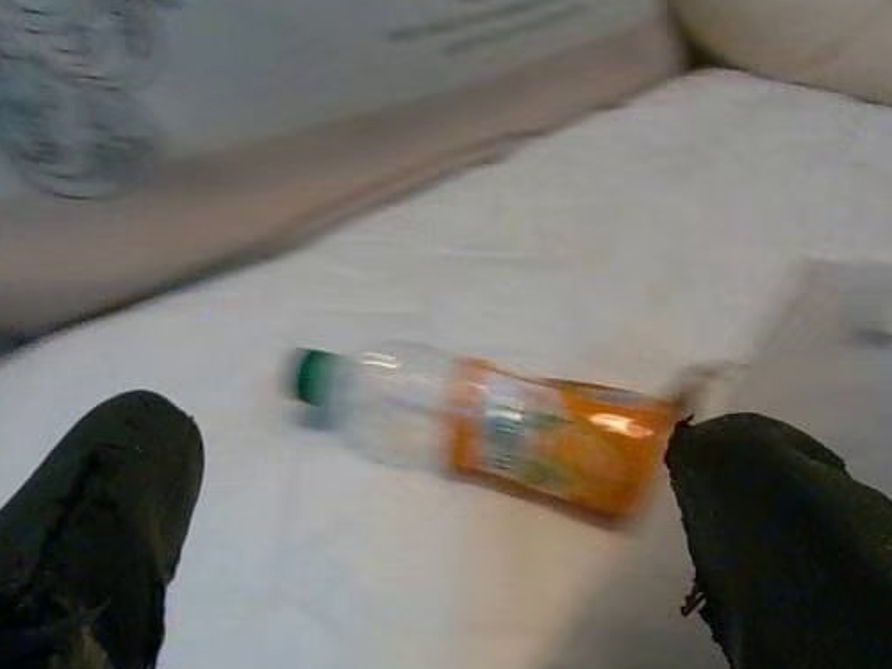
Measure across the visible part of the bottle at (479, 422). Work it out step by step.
Actual size ≈ 5.7 cm
Edges: (467, 477), (493, 364)
Apparent size = √((493 − 467)² + (477 − 364)²) = 116 px
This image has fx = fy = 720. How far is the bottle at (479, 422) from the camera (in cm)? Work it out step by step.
Distance = focal length × actual size ÷ apparent size = 720 × 5.7 ÷ 116 = 35.4 cm
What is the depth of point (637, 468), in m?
0.32
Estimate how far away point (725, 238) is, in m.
0.55
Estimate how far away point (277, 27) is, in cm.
51.2
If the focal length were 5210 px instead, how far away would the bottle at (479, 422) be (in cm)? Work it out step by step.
Distance = focal length × actual size ÷ apparent size = 5210 × 5.7 ÷ 116 = 256.0 cm
